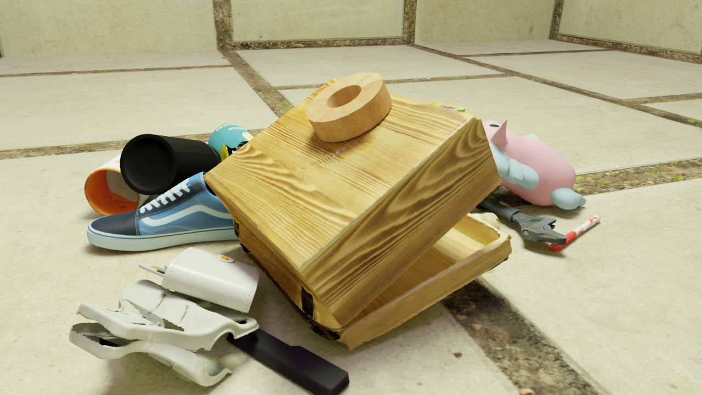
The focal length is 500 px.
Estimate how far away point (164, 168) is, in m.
0.755
